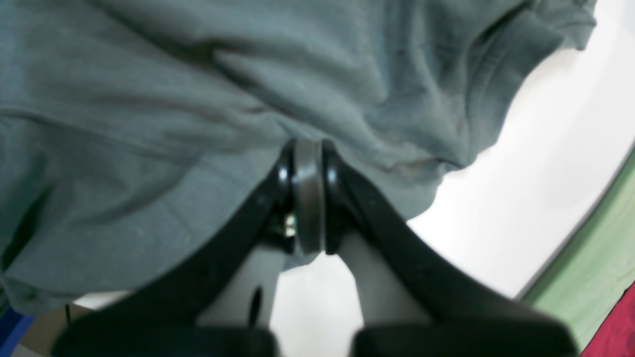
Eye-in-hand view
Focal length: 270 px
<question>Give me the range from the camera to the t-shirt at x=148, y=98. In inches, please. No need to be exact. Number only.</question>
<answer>5</answer>
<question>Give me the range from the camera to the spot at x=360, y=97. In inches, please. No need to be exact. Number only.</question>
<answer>6</answer>
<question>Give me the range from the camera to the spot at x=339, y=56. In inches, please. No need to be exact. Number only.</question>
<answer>6</answer>
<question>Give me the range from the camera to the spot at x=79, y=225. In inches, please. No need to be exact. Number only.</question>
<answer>6</answer>
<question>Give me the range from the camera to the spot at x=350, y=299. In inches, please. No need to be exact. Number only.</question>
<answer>8</answer>
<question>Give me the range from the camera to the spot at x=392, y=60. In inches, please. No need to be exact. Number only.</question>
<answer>6</answer>
